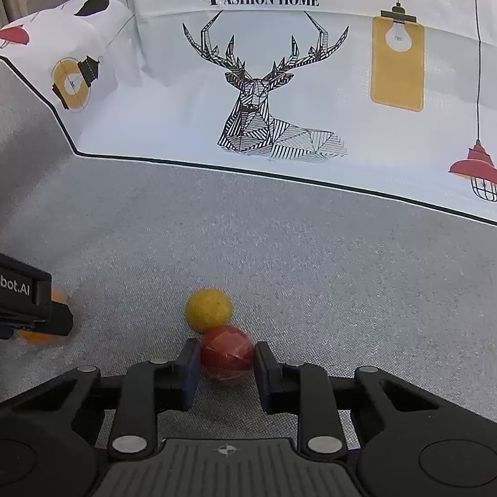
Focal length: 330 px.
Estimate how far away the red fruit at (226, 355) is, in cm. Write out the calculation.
True size ≈ 2.5 cm
Edge pixels: (226, 381), (228, 326)
Size in the image = √((228 − 226)² + (381 − 326)²) = 55 px
Distance = focal length × true size / size in the image = 330 × 2.5 / 55 = 15.0 cm
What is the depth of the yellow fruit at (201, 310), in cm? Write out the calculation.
True size ≈ 2.8 cm
Edge pixels: (185, 317), (230, 300)
Size in the image = √((230 − 185)² + (317 − 300)²) = 48 px
Distance = focal length × true size / size in the image = 330 × 2.8 / 48 = 19.2 cm
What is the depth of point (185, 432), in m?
0.159
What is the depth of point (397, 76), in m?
0.277
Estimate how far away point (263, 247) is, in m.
0.233
